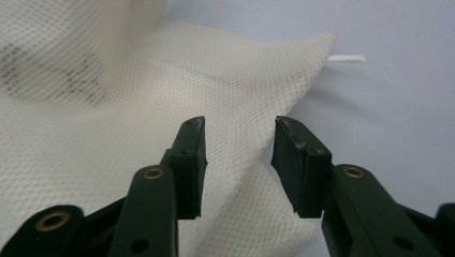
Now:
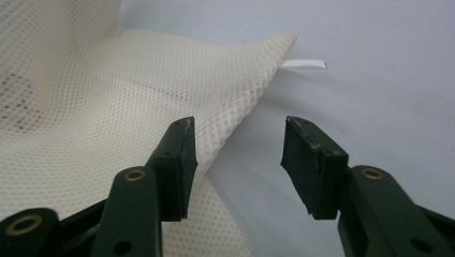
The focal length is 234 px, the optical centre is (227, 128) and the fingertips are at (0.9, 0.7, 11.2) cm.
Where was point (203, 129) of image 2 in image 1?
[255, 116]
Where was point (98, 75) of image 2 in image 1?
[151, 60]
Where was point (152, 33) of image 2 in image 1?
[197, 26]
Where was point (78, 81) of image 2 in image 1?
[134, 65]
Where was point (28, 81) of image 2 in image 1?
[102, 61]
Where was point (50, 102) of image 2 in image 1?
[114, 81]
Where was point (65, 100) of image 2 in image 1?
[124, 80]
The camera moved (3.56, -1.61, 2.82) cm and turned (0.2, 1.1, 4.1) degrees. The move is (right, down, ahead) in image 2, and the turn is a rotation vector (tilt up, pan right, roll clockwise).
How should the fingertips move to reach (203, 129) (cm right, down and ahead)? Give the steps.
Match in image 1: (255, 116)
Lens distortion: small
With the camera's turn undone = (255, 116) rotated by (-0.2, -1.1, -4.1) degrees = (250, 115)
Shift in x = 250 - 203 = 47 px
Pixels from centre = 250 - 227 = 23 px
Depth = (focal length * move right - pixels from centre * move ahead) / shift = (234 * 3.56 - 23 * 2.82) / 47 = (833.04 - 64.86) / 47 = 768.18 / 47 = 16.3 cm
Right of the camera = (x - centre x) * depth / focal length = (203 - 227) * 16.3 / 234 = -1.7 cm
Down from the camera = (y - centre y) * depth / focal length = (129 - 128) * 16.3 / 234 = 0.1 cm
Offset = (right, down, depth) - fingertips = (-1.7, 0.1, 16.3) - (0.9, 0.7, 11.2) = (-2.6, -0.6, 5.1) cm
Between the fingers? no
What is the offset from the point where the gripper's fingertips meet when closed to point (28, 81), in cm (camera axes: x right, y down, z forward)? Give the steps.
Match in image 1: (102, 61)
Lens distortion: small
With the camera's turn undone = (102, 61) rotated by (-0.2, -1.1, -4.1) degrees = (92, 71)
Shift in x = 92 - 28 = 64 px
Pixels from centre = 92 - 227 = -135 px
Depth = (focal length * move right - pixels from centre * move ahead) / shift = (234 * 3.56 - (-135) * 2.82) / 64 = (833.04 - (-380.7)) / 64 = 1213.74 / 64 = 19.0 cm
Right of the camera = (x - centre x) * depth / focal length = (28 - 227) * 19.0 / 234 = -16.2 cm
Down from the camera = (y - centre y) * depth / focal length = (81 - 128) * 19.0 / 234 = -3.8 cm
Offset = (right, down, depth) - fingertips = (-16.2, -3.8, 19.0) - (0.9, 0.7, 11.2) = (-17.1, -4.5, 7.8) cm
Between the fingers? no
